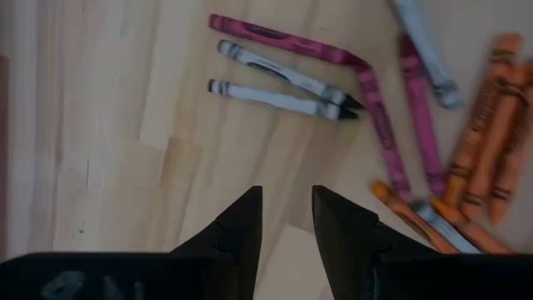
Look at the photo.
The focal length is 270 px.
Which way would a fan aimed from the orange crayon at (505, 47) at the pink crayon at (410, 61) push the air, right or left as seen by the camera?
Left.
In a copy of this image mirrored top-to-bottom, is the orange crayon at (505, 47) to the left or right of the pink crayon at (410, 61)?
Right.
